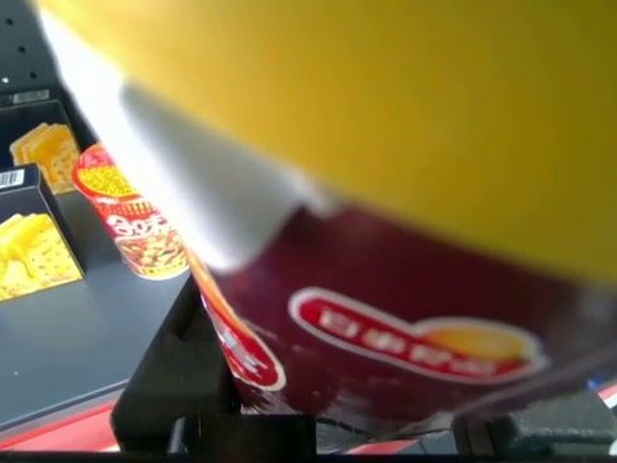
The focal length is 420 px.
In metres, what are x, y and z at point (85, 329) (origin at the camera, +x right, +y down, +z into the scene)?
(-0.169, 0.075, 0.315)

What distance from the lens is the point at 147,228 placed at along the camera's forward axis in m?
0.305

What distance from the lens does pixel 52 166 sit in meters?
0.397

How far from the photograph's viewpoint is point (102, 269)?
1.167 feet

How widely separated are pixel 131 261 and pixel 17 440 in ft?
0.461

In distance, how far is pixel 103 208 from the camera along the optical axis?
0.285m

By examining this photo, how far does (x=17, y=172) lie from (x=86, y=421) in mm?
177

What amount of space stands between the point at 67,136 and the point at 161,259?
0.524ft

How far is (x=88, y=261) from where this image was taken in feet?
1.180

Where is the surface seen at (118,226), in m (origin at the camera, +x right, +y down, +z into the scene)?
(-0.136, -0.003, 0.300)

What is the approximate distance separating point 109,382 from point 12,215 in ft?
0.438

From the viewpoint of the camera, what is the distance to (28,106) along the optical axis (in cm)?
35.8

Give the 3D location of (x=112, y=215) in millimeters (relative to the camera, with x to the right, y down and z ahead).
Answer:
(-136, -11, 291)

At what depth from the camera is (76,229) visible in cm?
38.3

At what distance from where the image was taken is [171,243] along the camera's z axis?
1.078 ft

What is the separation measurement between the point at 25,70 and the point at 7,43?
0.024 m

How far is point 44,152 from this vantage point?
0.386 m

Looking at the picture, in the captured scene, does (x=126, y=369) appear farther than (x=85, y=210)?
No

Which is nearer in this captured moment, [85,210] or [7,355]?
[7,355]

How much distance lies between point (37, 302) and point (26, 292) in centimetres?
1.3
